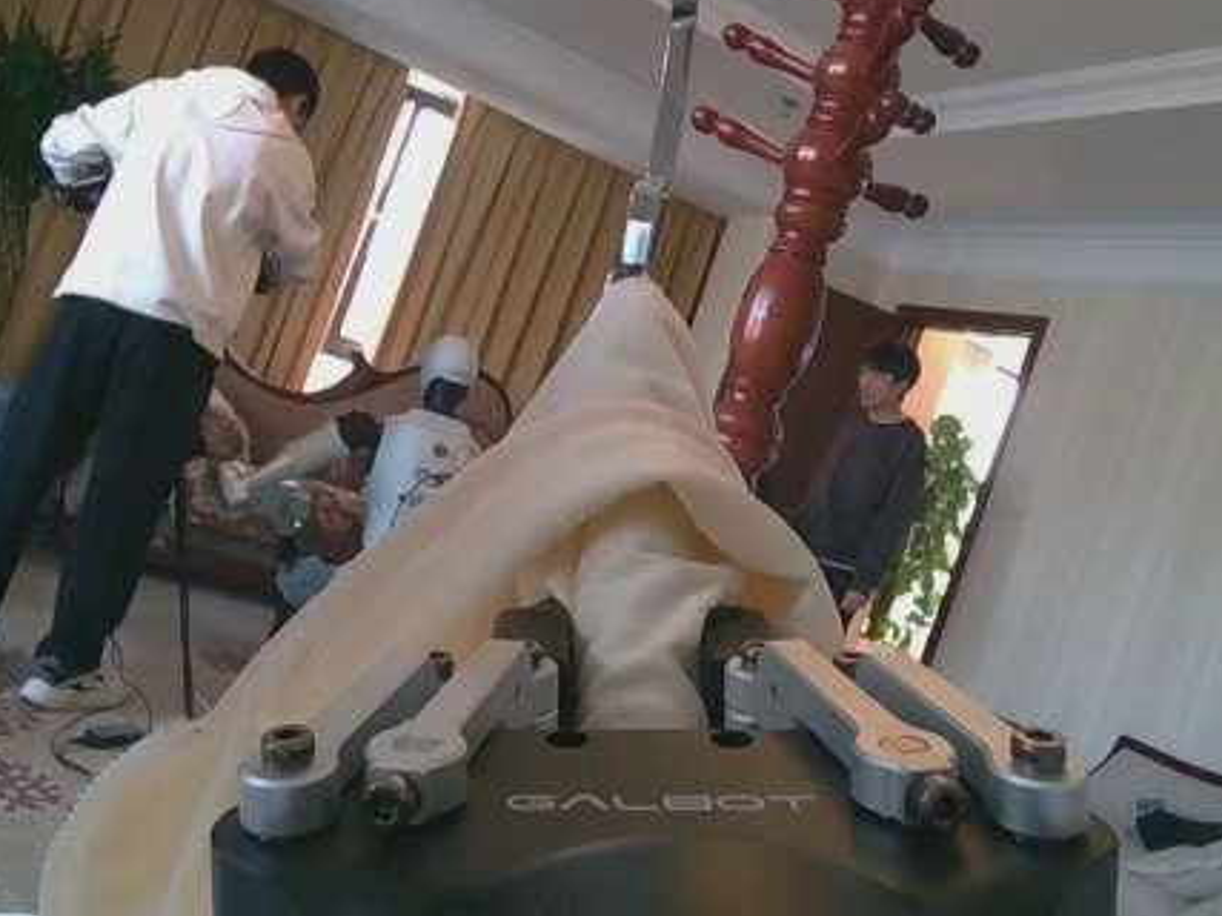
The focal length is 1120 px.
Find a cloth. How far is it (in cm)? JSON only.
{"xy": [210, 196], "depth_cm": 252.5}
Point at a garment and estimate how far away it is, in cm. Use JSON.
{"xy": [118, 382], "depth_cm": 251.1}
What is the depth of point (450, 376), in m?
2.993
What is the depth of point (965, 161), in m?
4.379
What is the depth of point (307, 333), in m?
5.220
